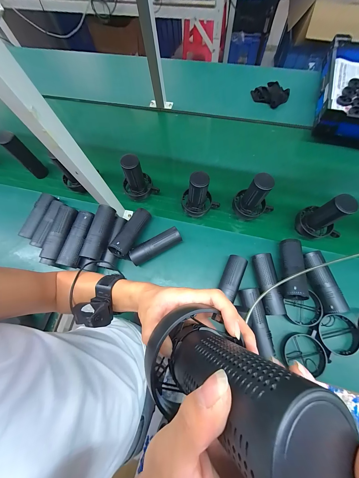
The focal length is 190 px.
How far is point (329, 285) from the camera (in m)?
0.48
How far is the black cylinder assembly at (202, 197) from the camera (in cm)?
57.1
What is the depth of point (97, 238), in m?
0.52
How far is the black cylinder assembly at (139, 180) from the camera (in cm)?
58.8
